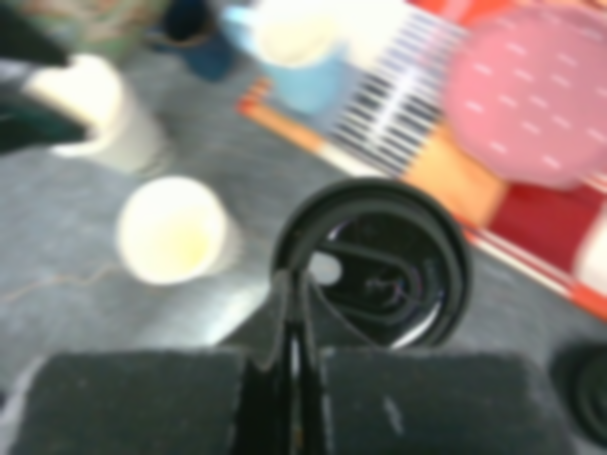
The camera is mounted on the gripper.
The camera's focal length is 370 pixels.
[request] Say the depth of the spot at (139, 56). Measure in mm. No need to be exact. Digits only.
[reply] 469
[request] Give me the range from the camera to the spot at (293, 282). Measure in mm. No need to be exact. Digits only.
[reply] 133
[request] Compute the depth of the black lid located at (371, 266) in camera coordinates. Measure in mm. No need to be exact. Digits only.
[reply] 158
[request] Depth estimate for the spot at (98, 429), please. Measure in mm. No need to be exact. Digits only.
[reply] 30
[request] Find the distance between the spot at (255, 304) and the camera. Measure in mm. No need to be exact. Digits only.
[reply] 394
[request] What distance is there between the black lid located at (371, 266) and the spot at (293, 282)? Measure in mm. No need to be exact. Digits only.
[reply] 41
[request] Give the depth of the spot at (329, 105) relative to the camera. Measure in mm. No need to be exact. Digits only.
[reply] 407
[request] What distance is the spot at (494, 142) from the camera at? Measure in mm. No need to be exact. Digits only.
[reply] 375
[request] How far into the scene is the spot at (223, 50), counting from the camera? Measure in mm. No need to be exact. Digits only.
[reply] 404
